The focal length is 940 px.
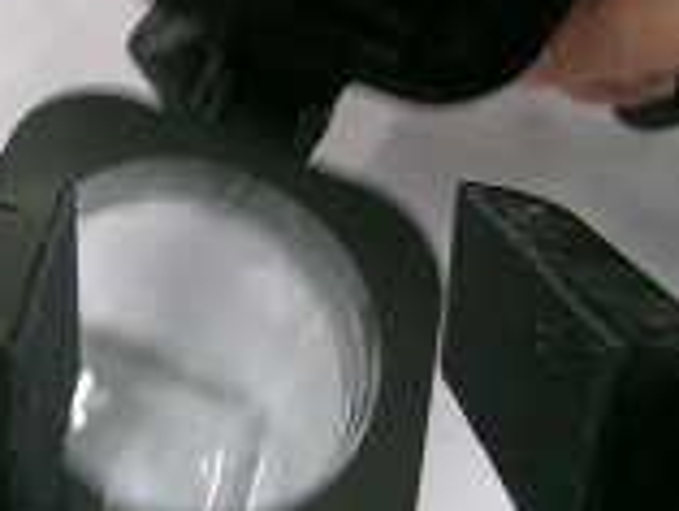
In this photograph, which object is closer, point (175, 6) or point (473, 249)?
point (473, 249)

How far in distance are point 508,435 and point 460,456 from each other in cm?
14.2

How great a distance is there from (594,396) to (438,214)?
0.19 metres

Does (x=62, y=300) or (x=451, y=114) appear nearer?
(x=62, y=300)

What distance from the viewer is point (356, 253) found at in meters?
0.15

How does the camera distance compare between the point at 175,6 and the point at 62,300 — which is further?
the point at 175,6

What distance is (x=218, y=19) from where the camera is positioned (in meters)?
0.16

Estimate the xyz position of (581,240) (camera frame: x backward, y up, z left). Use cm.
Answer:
(-9.8, 0.2, -2.3)

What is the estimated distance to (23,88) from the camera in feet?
0.80

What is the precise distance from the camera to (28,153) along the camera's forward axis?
132 mm

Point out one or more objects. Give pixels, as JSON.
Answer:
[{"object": "jar lid", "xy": [222, 374]}]

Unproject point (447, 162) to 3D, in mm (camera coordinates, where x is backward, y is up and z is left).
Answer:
(-287, 28, -31)

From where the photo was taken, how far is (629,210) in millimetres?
305

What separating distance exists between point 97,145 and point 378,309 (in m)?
0.05

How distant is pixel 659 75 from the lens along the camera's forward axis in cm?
21.9

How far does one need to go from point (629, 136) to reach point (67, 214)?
0.26 m

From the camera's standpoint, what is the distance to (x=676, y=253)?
0.991ft

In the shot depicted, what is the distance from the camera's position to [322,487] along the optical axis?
0.13 m
